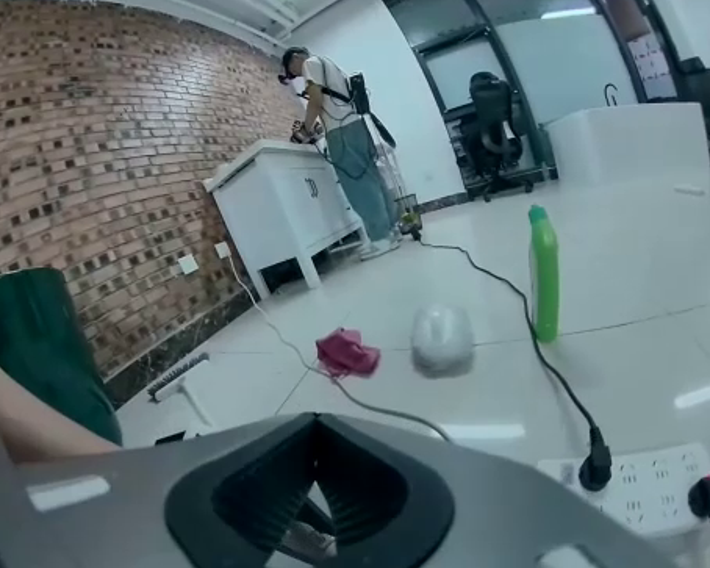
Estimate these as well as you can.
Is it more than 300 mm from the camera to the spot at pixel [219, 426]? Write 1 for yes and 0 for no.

1

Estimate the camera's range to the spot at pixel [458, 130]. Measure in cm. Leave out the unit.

228.9

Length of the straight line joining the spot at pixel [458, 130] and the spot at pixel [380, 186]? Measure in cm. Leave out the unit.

178.0

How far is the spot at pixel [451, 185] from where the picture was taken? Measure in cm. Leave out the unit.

240.1

